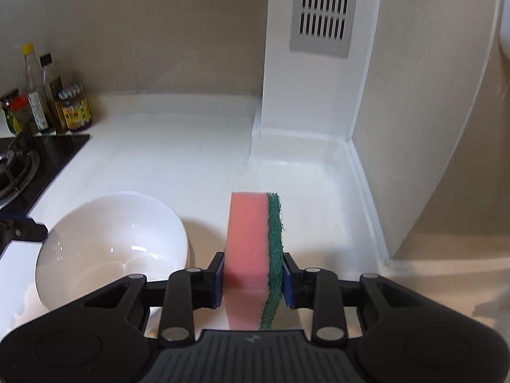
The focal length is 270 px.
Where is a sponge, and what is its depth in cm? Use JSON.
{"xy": [253, 251], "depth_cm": 12.4}
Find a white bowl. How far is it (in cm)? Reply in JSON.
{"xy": [113, 237], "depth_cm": 25.4}
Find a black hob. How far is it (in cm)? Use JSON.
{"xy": [50, 153], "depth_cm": 43.2}
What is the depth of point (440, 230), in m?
0.191
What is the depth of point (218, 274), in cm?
10.7
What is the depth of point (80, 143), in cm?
46.0
